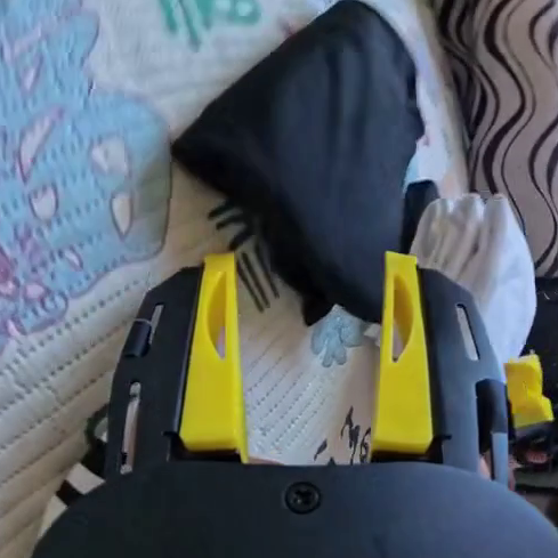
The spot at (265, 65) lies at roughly 0.18 m from the camera.
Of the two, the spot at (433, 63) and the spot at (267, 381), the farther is the spot at (433, 63).
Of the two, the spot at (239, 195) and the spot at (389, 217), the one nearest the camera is the spot at (239, 195).
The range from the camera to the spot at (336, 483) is 0.05 m.
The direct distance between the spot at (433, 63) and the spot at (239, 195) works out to 0.77 m.
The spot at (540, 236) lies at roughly 0.71 m from the camera.
